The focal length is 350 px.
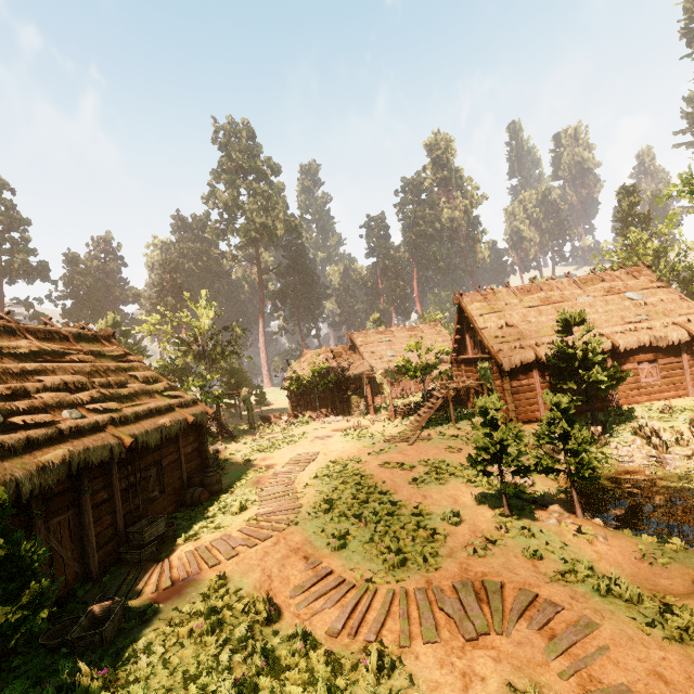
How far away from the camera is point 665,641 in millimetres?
5770

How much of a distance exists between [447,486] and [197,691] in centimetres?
967

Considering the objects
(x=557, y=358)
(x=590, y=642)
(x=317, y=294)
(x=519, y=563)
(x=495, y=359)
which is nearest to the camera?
(x=590, y=642)

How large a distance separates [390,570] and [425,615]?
5.87ft

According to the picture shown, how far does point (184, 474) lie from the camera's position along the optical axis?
1434 cm

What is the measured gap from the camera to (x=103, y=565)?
9570 millimetres

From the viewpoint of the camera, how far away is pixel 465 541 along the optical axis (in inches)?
373

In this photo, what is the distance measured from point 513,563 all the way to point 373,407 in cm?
2175

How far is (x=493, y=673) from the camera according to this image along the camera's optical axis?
5.53 m

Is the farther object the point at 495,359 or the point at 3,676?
the point at 495,359

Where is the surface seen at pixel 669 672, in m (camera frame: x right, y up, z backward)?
(4.95, -5.00, -5.33)

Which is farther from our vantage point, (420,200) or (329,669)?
(420,200)

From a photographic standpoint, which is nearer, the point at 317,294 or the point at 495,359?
the point at 495,359

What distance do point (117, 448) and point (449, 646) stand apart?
32.0ft

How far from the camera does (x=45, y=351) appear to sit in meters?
11.9

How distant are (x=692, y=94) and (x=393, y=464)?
95976 millimetres

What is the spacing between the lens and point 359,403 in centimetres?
2903

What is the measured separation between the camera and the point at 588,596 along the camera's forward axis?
706 centimetres

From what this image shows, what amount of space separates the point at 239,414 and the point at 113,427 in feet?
115

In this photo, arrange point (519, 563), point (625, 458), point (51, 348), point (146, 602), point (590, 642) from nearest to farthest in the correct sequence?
1. point (590, 642)
2. point (146, 602)
3. point (519, 563)
4. point (51, 348)
5. point (625, 458)

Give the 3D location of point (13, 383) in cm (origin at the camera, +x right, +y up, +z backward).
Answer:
(-919, -100, -956)

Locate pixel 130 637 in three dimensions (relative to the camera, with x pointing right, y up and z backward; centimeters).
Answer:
(-423, -567, -679)

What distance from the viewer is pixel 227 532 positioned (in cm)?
1089
